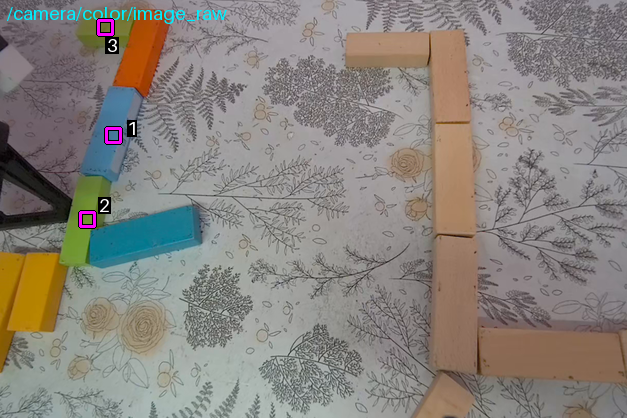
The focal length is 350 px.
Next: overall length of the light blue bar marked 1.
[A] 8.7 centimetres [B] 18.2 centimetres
A

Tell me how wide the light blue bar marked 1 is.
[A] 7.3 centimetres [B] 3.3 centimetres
B

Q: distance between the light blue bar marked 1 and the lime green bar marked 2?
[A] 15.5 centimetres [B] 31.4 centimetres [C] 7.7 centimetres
C

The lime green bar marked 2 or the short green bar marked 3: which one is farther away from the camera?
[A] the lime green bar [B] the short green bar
B

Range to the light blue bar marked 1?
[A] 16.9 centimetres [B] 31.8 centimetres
B

